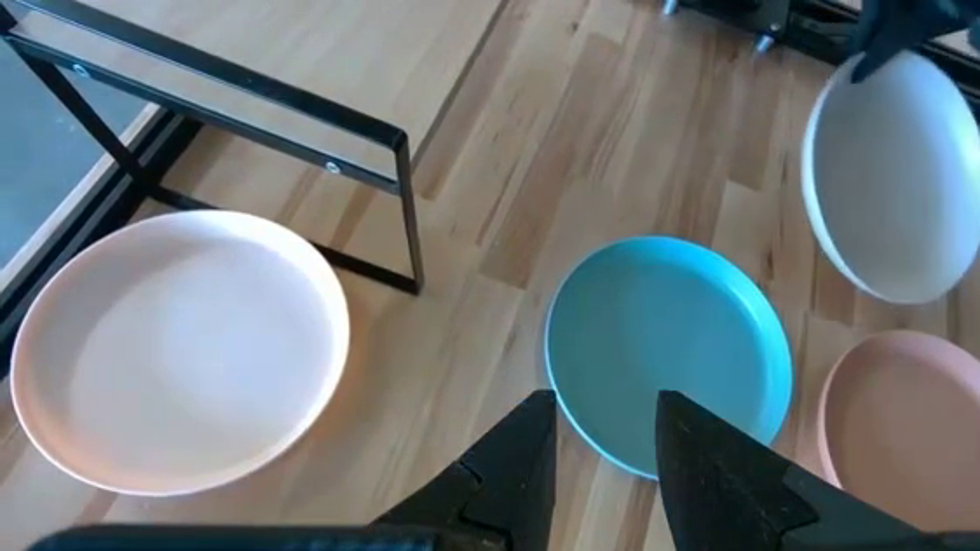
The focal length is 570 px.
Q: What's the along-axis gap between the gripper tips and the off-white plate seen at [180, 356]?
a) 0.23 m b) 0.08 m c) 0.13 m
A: a
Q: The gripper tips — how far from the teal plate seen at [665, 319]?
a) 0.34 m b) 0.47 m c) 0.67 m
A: a
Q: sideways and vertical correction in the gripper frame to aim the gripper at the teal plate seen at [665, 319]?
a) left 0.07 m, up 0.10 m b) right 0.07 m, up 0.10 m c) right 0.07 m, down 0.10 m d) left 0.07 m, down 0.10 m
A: c
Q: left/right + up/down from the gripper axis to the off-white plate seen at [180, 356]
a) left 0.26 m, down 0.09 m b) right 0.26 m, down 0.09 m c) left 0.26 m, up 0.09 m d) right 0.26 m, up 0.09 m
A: a
